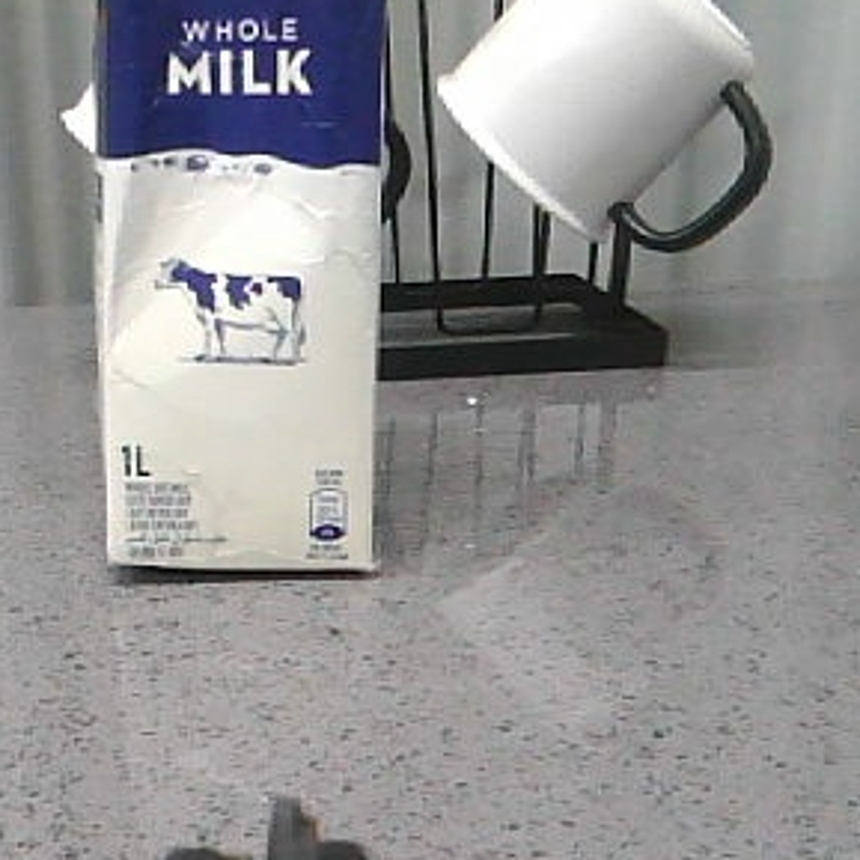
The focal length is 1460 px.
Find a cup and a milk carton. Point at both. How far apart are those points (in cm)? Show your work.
Cup: pixel (614, 58), depth ~ 53.1 cm
Milk carton: pixel (236, 66), depth ~ 35.5 cm
Gap across the image ~ 15.1 cm
Depth gap = 53.1 - 35.5 = 17.6 cm
Straight-line distance = sqrt(gap across the image**2 + depth gap**2) = sqrt(15.1**2 + 17.6**2) = 23.2 cm
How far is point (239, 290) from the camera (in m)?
0.375
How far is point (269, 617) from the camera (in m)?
0.385
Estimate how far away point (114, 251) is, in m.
0.374
